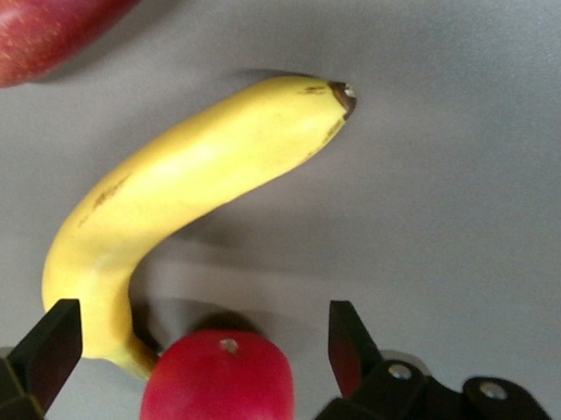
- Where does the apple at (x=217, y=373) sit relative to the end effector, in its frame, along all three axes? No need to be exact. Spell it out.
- right: four millimetres / down: thirty millimetres / forward: fifteen millimetres
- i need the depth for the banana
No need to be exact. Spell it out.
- one hundred fifty-six millimetres
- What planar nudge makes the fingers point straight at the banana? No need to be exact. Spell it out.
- right: fifteen millimetres / up: seventy-one millimetres
